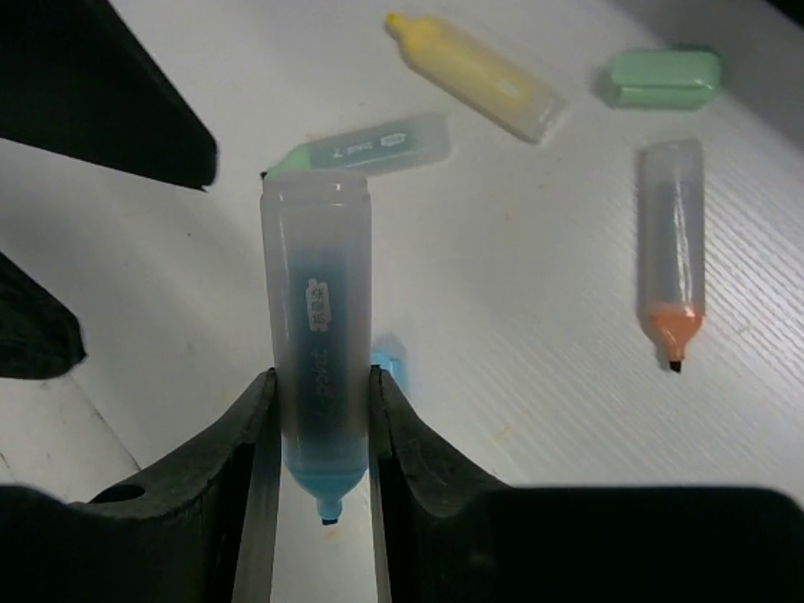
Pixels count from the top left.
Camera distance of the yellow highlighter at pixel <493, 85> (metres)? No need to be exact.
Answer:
Approx. 0.27 m
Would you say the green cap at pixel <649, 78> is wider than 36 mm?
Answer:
No
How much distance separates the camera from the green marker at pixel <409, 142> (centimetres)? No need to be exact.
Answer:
Approx. 28 cm
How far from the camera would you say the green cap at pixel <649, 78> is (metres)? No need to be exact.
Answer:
Approx. 0.25 m
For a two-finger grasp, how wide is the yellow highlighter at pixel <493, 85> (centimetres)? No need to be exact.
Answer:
Approx. 3 cm
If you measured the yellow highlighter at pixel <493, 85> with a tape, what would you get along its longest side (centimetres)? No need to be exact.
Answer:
Approx. 10 cm
